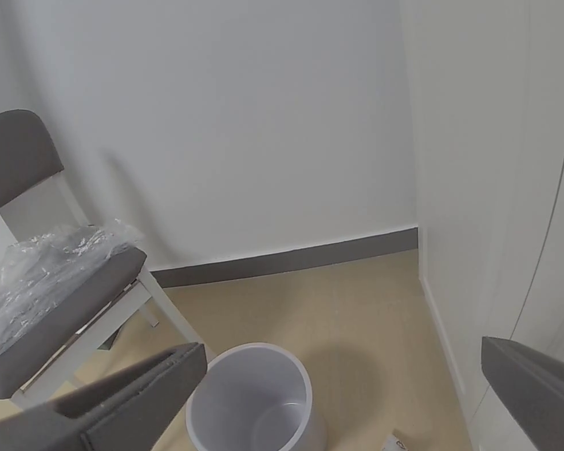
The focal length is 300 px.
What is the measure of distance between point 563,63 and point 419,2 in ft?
0.898

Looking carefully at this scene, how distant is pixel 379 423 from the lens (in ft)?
1.860

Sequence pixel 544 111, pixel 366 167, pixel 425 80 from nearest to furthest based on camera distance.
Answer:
pixel 544 111
pixel 425 80
pixel 366 167

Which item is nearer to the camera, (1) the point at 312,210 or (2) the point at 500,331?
(2) the point at 500,331

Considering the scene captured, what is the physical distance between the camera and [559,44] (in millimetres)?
99

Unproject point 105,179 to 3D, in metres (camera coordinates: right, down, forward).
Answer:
(-0.574, -0.136, 0.903)

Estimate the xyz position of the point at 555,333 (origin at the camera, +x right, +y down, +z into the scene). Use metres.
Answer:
(0.197, 0.087, 0.157)

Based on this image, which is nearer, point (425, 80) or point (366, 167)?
point (425, 80)

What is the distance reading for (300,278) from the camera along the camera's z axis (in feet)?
3.295

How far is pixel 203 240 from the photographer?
1.003m

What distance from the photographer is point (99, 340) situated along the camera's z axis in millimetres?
505

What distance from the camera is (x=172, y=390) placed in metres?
0.081

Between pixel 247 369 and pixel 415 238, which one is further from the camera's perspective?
pixel 415 238

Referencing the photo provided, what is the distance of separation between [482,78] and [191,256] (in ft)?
3.326

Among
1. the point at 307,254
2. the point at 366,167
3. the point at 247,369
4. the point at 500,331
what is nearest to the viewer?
the point at 500,331

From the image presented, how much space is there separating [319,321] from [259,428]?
0.331m

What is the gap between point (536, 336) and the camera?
18.4cm

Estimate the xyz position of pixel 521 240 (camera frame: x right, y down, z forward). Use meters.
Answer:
(0.195, 0.017, 0.194)

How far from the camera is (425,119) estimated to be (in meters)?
0.402

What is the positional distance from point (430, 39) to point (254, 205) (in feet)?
2.237

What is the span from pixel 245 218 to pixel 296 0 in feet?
2.032

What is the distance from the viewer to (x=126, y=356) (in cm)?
93.8

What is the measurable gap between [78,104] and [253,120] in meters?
0.536
